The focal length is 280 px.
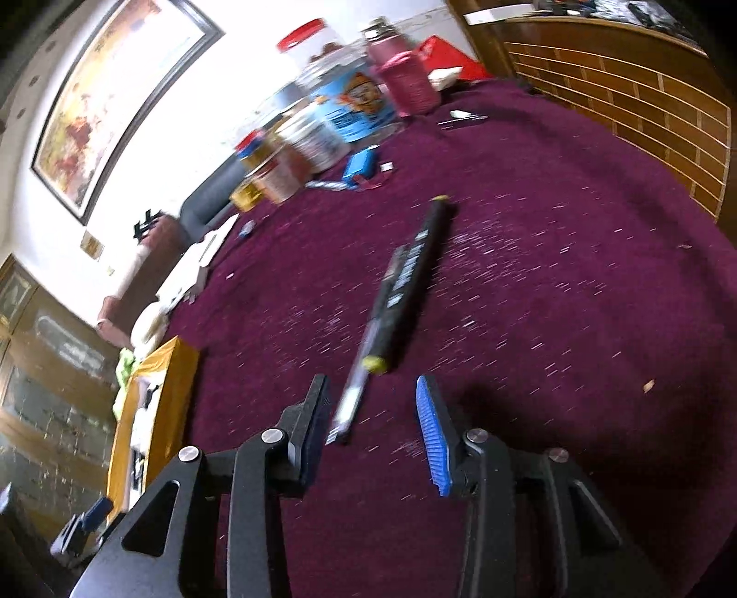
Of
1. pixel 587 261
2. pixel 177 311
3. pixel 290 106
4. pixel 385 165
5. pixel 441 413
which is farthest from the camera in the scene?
pixel 177 311

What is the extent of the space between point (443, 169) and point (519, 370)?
217 mm

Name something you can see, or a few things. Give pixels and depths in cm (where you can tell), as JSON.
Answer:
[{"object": "blue box", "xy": [362, 163], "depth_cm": 32.4}, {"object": "maroon tablecloth", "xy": [553, 322], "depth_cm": 12.9}, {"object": "pink bottle", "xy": [406, 78], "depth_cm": 31.1}, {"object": "thin pen", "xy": [351, 400], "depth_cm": 16.8}, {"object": "wooden wall panel", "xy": [622, 111]}]

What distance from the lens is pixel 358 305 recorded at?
0.214 meters

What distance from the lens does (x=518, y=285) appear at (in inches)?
5.97

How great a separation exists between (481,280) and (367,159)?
0.250 m

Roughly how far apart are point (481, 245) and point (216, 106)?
72.47 inches

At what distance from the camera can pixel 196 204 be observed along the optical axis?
4.649 feet

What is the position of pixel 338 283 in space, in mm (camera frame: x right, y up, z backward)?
(-28, 24, -242)

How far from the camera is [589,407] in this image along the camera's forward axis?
97 millimetres

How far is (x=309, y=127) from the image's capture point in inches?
14.44

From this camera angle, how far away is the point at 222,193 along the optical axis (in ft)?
4.529

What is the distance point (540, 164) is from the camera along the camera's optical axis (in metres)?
0.190

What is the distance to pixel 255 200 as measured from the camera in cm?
55.1

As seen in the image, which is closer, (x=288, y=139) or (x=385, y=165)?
(x=385, y=165)

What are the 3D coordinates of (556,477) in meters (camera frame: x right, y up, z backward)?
(0.050, -0.045, -0.054)

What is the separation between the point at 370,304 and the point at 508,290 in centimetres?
9.9

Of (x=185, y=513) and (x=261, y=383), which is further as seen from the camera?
(x=261, y=383)
